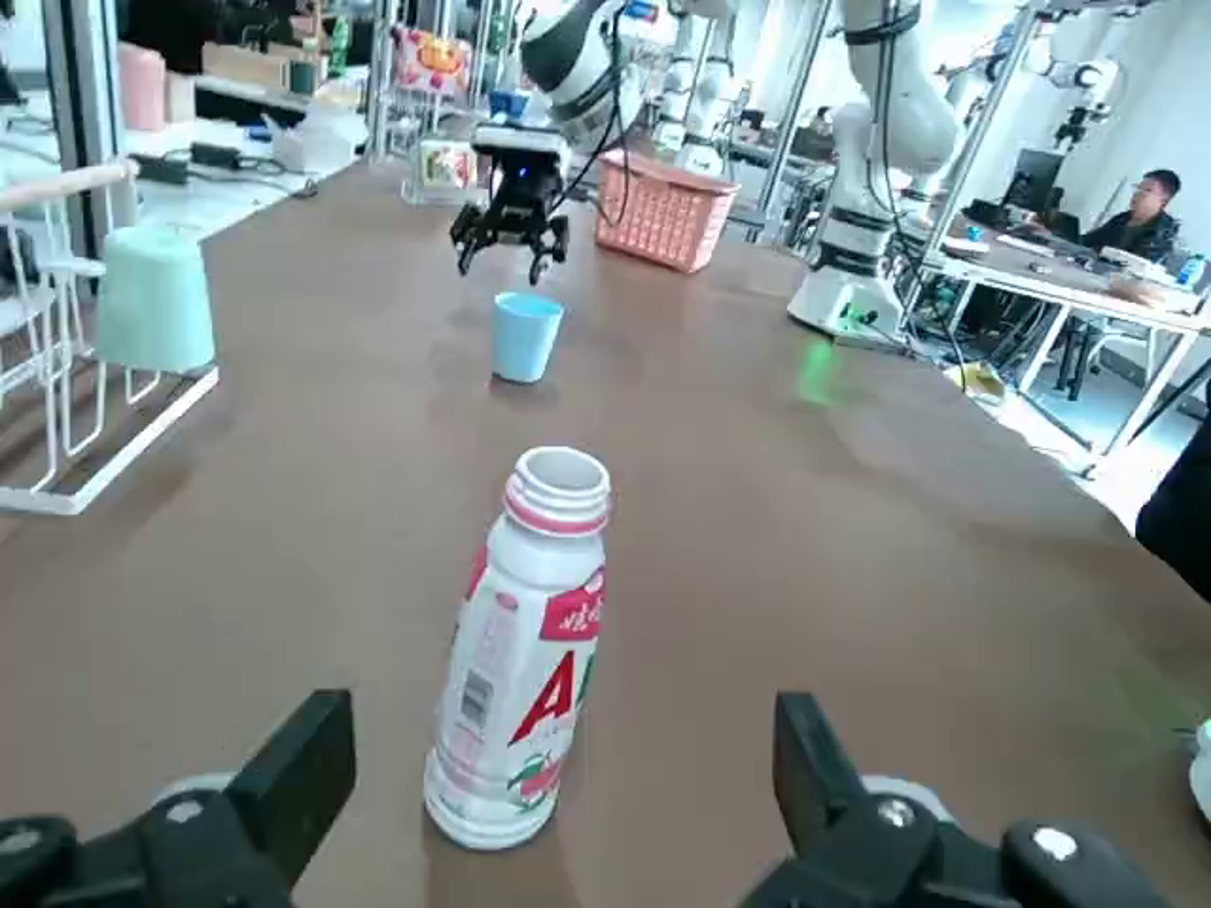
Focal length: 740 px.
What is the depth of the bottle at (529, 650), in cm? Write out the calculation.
True span ~ 5.9 cm
Edges: (454, 631), (592, 666)
Span in pixels = sqrt((592 - 454)**2 + (666 - 631)**2) = 142 px
Depth = focal length * true span / span in pixels = 740 * 5.9 / 142 = 30.7 cm
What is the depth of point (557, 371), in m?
0.882
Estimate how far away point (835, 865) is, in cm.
9.3
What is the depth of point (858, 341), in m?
1.290
